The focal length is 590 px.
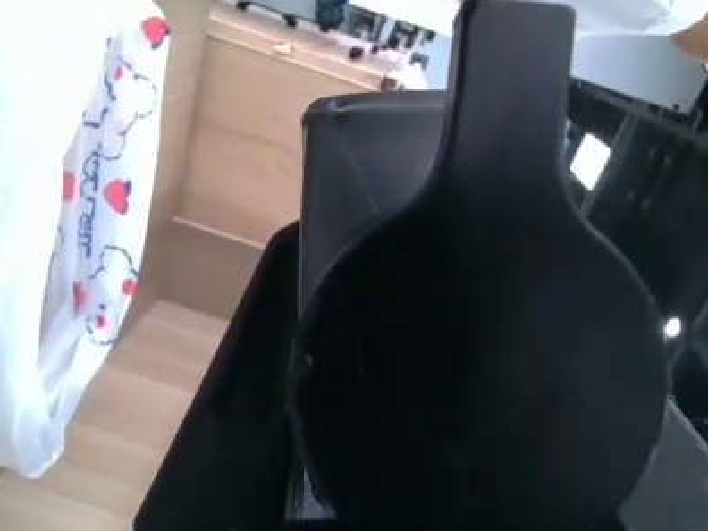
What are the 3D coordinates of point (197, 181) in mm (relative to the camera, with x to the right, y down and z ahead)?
(-230, -125, 864)

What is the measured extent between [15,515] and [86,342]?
8.07 inches

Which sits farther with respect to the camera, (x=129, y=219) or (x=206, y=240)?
(x=206, y=240)

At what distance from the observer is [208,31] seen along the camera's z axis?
0.799 m

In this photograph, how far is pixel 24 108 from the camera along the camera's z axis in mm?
329

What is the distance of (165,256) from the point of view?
0.887 meters

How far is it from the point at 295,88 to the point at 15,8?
517 mm

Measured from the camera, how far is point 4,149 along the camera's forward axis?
0.334 metres

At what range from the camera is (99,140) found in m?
0.459

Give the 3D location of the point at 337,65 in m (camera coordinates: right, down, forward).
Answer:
(-0.023, -0.277, 0.808)

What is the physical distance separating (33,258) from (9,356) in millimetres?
71

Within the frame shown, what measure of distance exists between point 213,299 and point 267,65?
1.172 ft

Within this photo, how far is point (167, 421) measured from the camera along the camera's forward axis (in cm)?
71.9

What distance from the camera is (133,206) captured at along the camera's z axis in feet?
1.556

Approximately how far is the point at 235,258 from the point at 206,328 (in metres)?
0.121

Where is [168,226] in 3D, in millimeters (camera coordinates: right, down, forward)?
(-275, -59, 870)

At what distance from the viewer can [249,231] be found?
0.884 metres

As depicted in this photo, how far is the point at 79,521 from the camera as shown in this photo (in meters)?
0.569

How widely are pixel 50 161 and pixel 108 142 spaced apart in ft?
0.379
